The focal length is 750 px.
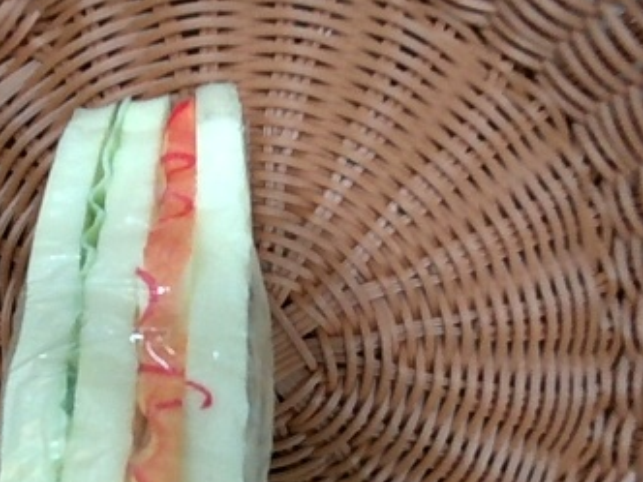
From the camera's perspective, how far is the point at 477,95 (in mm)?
221

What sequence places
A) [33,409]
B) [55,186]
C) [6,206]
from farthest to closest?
[6,206], [55,186], [33,409]

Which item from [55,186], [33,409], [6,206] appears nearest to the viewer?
[33,409]

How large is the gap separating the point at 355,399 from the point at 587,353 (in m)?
0.07

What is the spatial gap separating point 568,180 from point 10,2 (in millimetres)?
162

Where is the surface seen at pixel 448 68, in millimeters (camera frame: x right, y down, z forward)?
(34, -48, 220)

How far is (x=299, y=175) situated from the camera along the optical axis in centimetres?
22.2

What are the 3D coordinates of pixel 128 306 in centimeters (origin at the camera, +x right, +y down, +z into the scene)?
(-4.0, 1.4, 15.2)

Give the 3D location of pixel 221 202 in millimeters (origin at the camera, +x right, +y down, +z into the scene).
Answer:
(-22, -8, 167)

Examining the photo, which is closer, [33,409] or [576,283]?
[33,409]

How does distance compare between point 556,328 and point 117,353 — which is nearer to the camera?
point 117,353

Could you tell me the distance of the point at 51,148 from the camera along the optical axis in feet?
0.70

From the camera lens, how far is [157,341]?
0.15 m

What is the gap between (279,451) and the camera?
228mm

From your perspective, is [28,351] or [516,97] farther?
[516,97]

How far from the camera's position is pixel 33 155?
21.2cm

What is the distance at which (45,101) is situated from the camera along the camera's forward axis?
0.21m

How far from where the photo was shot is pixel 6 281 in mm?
216

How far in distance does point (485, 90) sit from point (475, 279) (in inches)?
2.10

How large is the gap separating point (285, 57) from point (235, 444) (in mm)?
118

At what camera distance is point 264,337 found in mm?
173

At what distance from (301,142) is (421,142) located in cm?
3.4

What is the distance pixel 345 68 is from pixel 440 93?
28 millimetres
